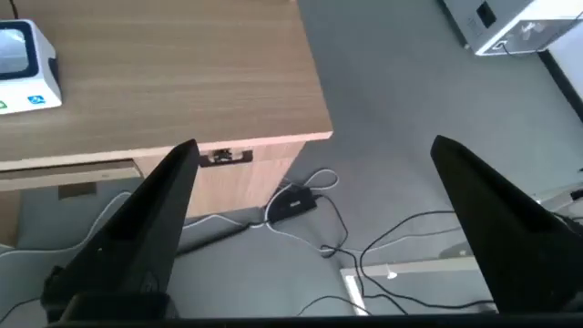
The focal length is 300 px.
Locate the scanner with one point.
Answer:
[23,67]

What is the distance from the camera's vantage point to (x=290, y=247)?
3.892ft

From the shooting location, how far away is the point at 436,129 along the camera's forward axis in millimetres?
1628

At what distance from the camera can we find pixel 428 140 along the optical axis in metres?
1.582

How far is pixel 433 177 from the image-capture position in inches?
59.74

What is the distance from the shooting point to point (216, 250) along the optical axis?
3.637ft
